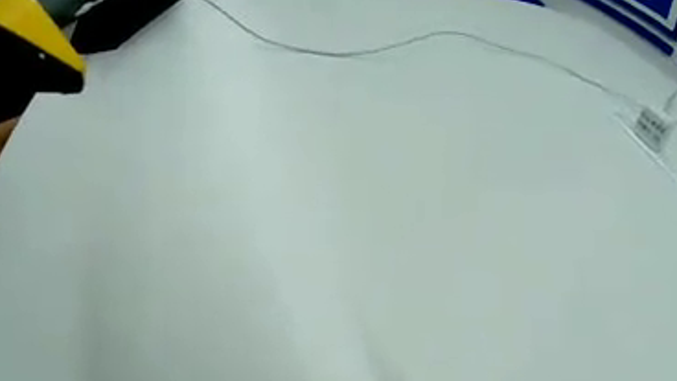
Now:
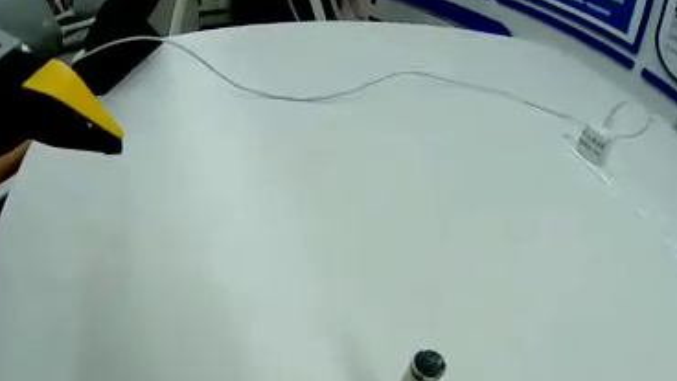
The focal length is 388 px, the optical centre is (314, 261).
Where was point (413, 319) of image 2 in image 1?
[463, 319]
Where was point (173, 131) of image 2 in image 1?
[187, 85]
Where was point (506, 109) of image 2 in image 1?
[556, 80]
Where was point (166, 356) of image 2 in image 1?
[157, 354]
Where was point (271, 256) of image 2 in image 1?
[292, 232]
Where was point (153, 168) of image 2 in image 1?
[165, 127]
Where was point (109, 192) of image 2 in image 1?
[108, 152]
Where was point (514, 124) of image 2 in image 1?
[565, 96]
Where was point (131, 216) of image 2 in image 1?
[130, 179]
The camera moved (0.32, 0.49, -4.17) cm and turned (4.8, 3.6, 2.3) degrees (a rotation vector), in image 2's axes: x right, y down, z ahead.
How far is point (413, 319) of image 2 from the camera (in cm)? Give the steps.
Match in image 1: (463, 319)
Lens distortion: too large to triangulate
Depth ≈ 19.9 cm
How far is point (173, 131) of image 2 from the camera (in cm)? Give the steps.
Match in image 1: (187, 85)
Lens distortion: too large to triangulate
Depth ≈ 31.7 cm
